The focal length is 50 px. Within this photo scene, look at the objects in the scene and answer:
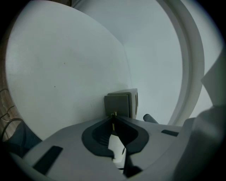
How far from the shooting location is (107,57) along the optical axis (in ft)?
0.593

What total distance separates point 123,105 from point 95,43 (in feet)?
0.619

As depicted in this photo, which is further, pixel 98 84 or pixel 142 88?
pixel 142 88

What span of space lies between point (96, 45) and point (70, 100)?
0.161 metres

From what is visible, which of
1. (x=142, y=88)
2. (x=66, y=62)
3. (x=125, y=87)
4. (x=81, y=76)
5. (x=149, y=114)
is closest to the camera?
(x=66, y=62)

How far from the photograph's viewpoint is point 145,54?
0.371 metres

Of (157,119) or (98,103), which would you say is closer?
(98,103)

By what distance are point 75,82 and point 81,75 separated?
0.019 meters

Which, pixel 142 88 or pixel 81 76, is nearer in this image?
pixel 81 76

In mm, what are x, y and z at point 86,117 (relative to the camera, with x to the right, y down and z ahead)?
(-53, 55, 96)

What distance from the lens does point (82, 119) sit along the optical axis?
87 mm

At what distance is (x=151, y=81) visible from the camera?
44.6cm

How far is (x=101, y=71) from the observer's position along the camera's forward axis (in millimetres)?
148

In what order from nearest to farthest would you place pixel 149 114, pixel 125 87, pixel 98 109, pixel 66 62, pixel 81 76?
pixel 66 62, pixel 81 76, pixel 98 109, pixel 125 87, pixel 149 114

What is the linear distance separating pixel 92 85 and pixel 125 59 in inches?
16.48

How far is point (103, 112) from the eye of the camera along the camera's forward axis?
5.65 inches

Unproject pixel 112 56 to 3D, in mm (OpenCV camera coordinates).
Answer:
(-4, -152, 213)

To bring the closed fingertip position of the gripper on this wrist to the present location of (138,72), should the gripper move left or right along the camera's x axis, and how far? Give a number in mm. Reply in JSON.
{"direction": "right", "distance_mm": 236}

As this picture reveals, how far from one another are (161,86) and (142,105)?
1.030ft

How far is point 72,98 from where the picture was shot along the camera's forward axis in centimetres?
7.6

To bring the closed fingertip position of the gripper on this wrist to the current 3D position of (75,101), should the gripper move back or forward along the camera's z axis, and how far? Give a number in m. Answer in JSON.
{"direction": "back", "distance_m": 0.030}

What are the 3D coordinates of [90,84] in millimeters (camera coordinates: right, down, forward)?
(-49, -13, 113)

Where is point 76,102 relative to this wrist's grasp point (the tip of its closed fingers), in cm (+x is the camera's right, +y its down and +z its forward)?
(-7.1, -3.3, -2.9)

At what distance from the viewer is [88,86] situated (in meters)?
0.107

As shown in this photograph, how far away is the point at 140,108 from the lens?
24.52 inches

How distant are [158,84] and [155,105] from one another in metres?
0.269

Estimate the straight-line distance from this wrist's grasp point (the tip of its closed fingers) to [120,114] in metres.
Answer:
0.009
